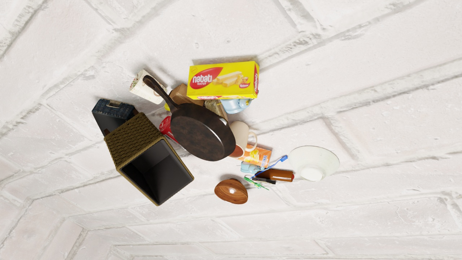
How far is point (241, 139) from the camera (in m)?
1.05
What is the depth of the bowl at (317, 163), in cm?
114.1
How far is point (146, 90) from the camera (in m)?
1.02
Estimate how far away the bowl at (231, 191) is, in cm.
140.5
